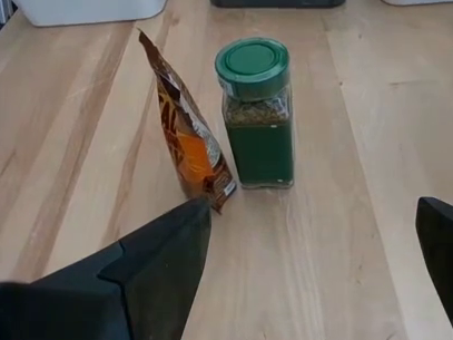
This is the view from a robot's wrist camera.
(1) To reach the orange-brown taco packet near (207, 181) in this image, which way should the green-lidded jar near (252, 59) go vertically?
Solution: down
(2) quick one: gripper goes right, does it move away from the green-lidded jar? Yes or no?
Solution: Yes
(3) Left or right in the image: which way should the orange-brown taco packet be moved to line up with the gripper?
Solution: right
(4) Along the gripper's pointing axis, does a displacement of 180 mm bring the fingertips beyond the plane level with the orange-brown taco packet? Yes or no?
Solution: Yes
